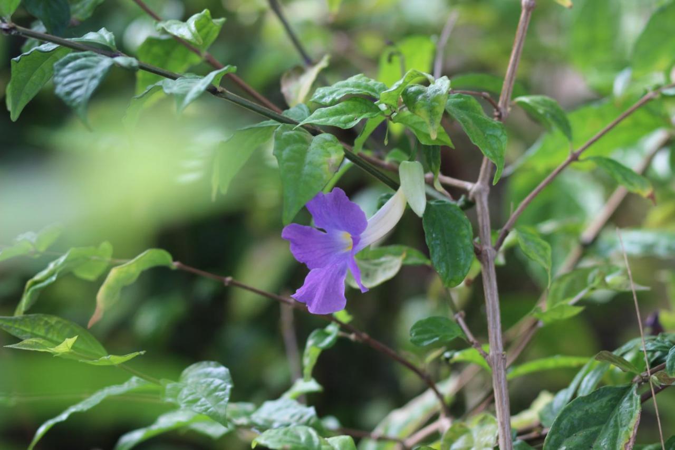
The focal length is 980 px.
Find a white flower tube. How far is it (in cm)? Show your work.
Pixel: (383, 220)
Edges: (357, 250), (404, 194)
Size in the image = √((404 - 357)² + (250 - 194)²) = 73 px
True size ≈ 2.7 cm
Distance = focal length × true size / size in the image = 980 × 2.7 / 73 = 36.2 cm
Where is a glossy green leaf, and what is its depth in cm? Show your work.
Pixel: (90, 404)
Edges: (28, 447), (144, 380)
Size in the image = √((144 - 28)² + (447 - 380)²) = 134 px
True size ≈ 5.3 cm
Distance = focal length × true size / size in the image = 980 × 5.3 / 134 = 38.8 cm
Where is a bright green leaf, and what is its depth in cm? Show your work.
Pixel: (304, 165)
Edges: (290, 221), (310, 116)
Size in the image = √((310 - 290)² + (221 - 116)²) = 107 px
True size ≈ 3.5 cm
Distance = focal length × true size / size in the image = 980 × 3.5 / 107 = 32.1 cm
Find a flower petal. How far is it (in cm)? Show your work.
Pixel: (315, 245)
Edges: (281, 236), (347, 253)
Size in the image = √((347 - 281)² + (253 - 236)²) = 68 px
True size ≈ 2.5 cm
Distance = focal length × true size / size in the image = 980 × 2.5 / 68 = 36.0 cm
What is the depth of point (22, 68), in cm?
34.1
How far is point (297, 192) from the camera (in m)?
0.31
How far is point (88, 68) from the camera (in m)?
0.32
